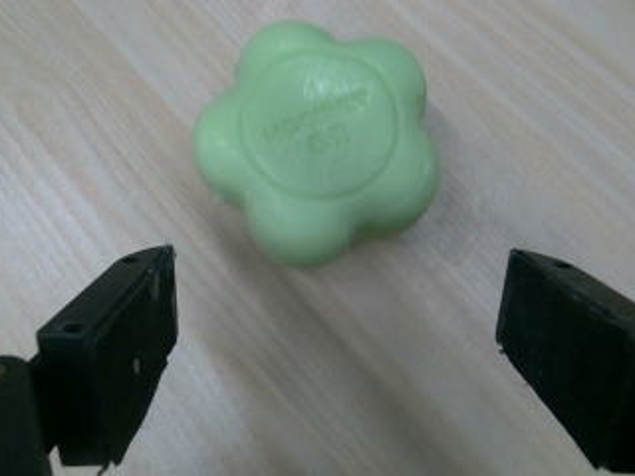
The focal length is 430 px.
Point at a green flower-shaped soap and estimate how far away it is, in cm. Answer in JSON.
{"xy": [314, 153], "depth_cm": 10.4}
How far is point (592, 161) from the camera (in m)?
0.139
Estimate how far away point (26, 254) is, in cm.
13.8
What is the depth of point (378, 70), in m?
0.108
